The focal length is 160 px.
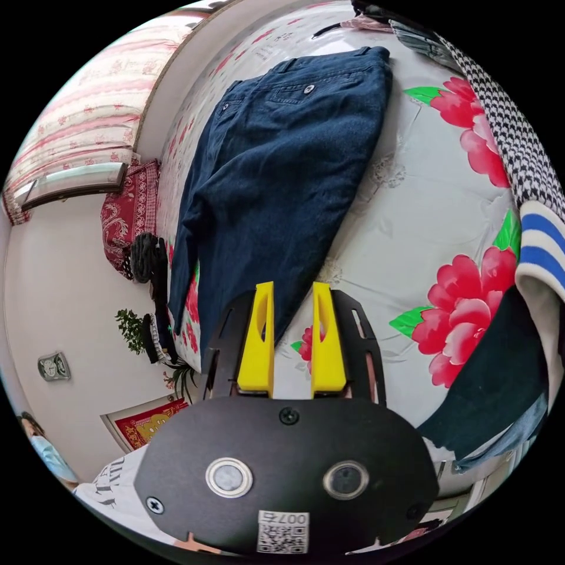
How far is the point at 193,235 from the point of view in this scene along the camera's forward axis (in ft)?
1.310

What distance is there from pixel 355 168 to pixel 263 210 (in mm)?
159

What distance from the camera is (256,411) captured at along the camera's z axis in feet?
0.152

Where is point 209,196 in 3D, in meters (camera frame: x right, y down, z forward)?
(-0.156, -0.196, 0.302)

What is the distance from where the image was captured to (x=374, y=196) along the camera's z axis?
0.158m

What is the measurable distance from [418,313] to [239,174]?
1.104 feet

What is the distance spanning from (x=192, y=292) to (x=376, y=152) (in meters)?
0.690

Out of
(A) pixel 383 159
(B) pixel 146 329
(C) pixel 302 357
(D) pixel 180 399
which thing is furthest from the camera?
(D) pixel 180 399

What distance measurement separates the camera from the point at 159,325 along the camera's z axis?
117.1 centimetres

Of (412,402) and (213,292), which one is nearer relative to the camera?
(412,402)

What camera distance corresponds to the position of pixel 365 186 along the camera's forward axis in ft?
0.528

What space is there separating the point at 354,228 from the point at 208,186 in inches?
11.94

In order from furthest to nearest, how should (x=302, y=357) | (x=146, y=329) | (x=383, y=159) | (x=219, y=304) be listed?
(x=146, y=329) > (x=219, y=304) > (x=302, y=357) > (x=383, y=159)

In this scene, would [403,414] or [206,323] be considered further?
[206,323]

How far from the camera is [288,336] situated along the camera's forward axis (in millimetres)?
275

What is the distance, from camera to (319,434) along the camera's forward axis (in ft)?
0.130

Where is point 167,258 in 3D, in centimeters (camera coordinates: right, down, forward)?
(-82.6, -21.5, 100.4)

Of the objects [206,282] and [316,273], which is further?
[206,282]

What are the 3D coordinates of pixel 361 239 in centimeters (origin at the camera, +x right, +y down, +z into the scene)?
(9.2, -5.7, 17.7)

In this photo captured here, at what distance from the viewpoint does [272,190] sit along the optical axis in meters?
0.228

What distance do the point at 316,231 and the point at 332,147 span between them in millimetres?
101

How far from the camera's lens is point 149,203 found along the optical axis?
1.452m

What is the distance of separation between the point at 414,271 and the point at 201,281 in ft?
1.681
